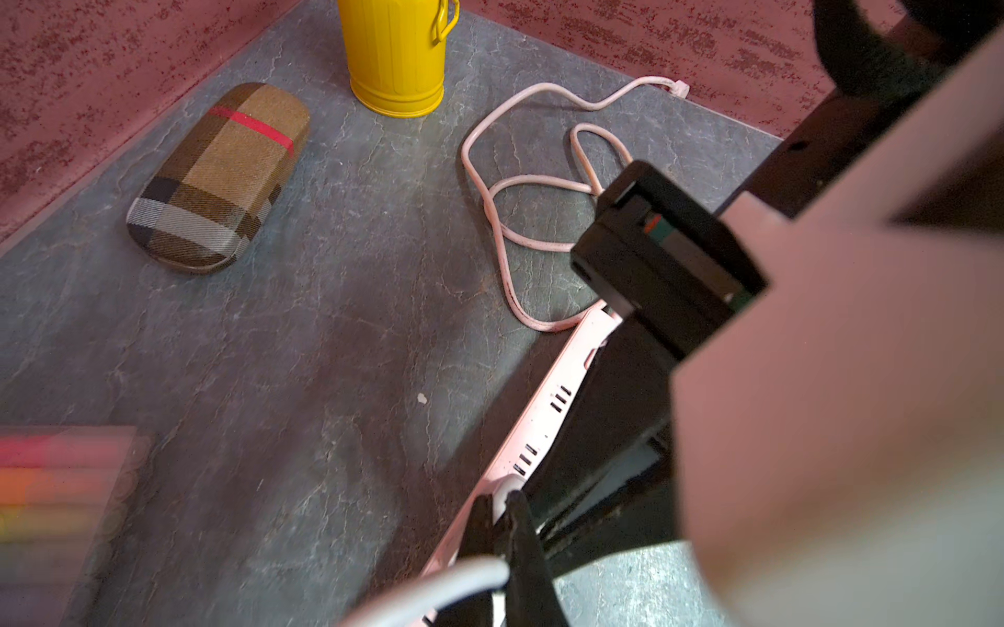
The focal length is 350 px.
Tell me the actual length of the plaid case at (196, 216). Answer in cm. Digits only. 15.5
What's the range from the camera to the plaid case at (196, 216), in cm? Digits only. 22.6
